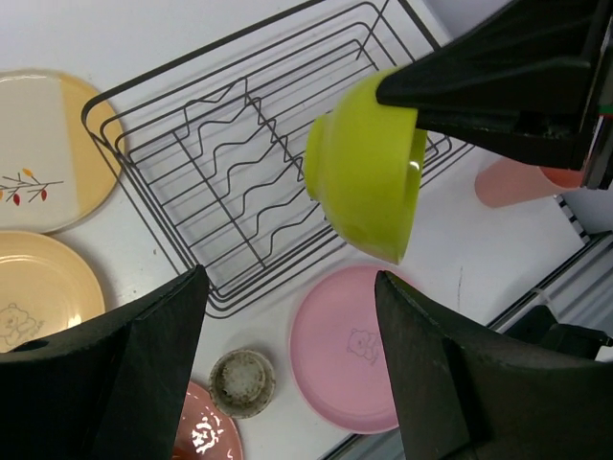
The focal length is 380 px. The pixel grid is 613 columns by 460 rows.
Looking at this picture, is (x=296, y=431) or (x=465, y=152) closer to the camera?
(x=296, y=431)

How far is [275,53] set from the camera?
0.533 meters

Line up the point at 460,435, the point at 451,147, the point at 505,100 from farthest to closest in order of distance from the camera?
the point at 451,147
the point at 505,100
the point at 460,435

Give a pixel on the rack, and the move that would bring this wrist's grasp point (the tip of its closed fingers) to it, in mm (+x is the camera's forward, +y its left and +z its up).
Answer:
[145,206], offset (310, 191, 50)

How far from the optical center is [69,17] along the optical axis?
1.591ft

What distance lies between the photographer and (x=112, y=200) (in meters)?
0.451

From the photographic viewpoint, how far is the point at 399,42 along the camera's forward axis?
1.863 ft

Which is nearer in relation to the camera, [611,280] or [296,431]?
[296,431]

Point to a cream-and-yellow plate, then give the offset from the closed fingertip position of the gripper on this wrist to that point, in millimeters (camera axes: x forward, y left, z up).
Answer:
[37,153], offset (290, 311, 111)

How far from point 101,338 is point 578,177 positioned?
0.538 meters

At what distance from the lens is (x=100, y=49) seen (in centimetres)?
48.5

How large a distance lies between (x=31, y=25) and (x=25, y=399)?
0.593 meters

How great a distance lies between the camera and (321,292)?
0.472m

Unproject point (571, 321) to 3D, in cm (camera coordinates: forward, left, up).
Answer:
(55.3, -39.7, -13.3)

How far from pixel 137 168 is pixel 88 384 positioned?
0.442 metres

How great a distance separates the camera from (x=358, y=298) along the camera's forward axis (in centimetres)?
48.6

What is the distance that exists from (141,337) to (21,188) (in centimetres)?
44.8

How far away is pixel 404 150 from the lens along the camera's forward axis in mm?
163

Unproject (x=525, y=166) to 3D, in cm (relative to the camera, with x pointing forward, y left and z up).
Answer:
(45.9, -27.2, 8.2)
